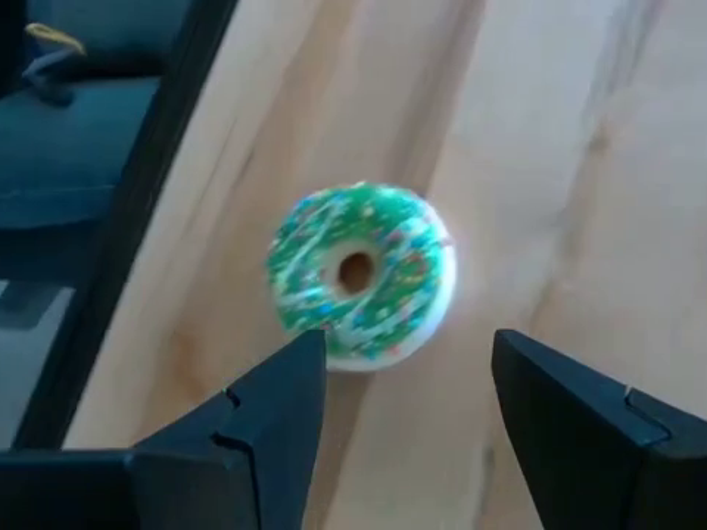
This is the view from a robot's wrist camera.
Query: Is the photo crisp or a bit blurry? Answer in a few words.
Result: A bit blurry
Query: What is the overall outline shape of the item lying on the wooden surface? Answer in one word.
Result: Round
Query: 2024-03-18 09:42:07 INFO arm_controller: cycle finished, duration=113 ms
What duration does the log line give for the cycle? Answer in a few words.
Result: 113 ms
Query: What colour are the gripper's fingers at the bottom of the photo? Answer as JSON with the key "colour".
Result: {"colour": "black"}
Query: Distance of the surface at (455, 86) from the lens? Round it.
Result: 15 centimetres
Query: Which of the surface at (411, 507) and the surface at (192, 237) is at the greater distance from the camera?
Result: the surface at (192, 237)
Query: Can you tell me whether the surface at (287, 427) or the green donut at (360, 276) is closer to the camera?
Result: the surface at (287, 427)
